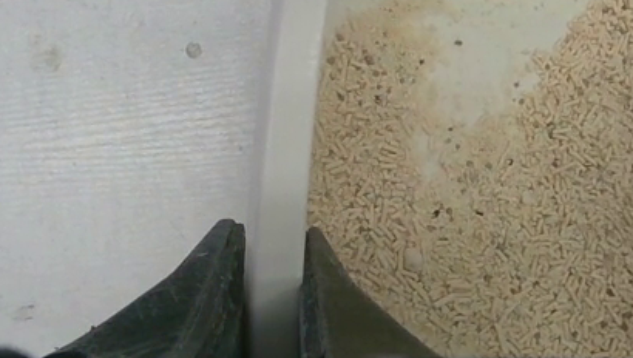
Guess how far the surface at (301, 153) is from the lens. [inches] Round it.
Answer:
5
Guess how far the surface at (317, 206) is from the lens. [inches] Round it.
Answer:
8
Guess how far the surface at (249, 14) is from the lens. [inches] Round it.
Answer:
11
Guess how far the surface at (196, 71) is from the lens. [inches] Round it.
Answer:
11
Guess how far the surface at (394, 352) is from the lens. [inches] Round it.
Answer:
3
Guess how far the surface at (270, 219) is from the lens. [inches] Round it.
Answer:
5
